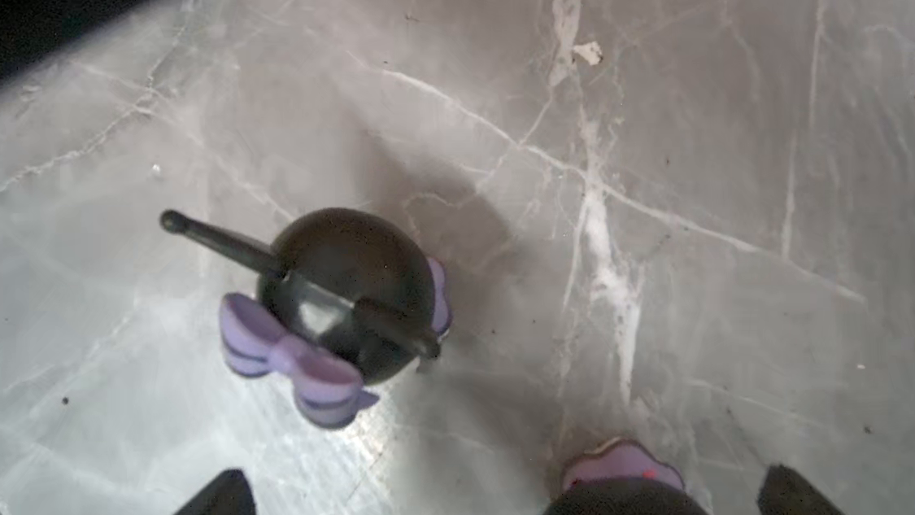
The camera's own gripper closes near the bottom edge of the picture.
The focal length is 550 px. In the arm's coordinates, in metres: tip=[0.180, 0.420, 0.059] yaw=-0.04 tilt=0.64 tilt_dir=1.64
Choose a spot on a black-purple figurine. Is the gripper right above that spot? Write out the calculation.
Black-purple figurine: at (347, 310)
Going straight down, the gripper lands at: (524, 436)
Offset right in the picture ≈ -0.029 m
Offset up in the picture ≈ 0.031 m
Picture right, in the arm's axes = (cos(yaw), sin(yaw)) = (cos(-0.04), sin(-0.04)) = (0.999, -0.040)
Picture up, in the arm's axes = (-sin(yaw), cos(yaw)) = (0.040, 0.999)
Move = offset right * picture right + offset up * picture up = -0.029 * (0.999, -0.040) + 0.031 * (0.040, 0.999) = (-0.028, 0.032) m
New position = tip + move = (0.180, 0.420) + (-0.028, 0.032) = (0.152, 0.452) m
Distance to move = sqrt((-0.028)^2 + 0.032^2) = 0.043 m
Lined up (within 0.02 m)? 0.043 >= 0.02, so no
